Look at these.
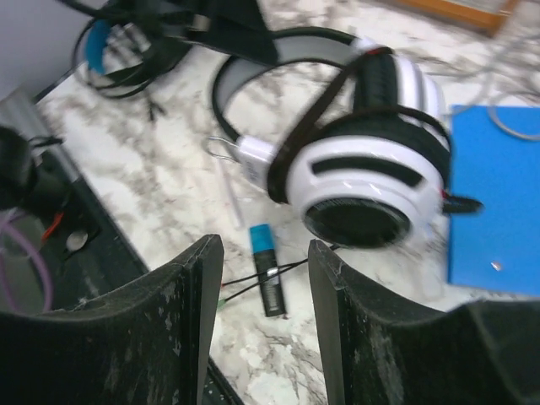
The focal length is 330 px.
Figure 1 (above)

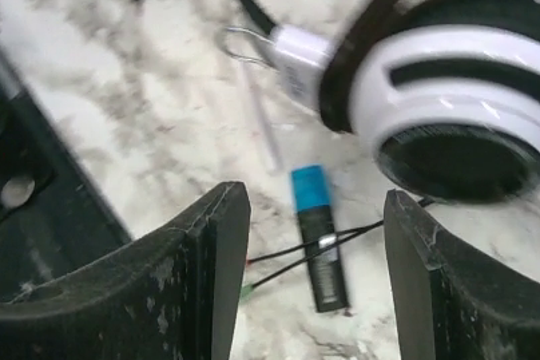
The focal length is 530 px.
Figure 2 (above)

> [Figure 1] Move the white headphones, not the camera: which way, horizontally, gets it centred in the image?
Left
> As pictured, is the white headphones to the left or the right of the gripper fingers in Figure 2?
Right
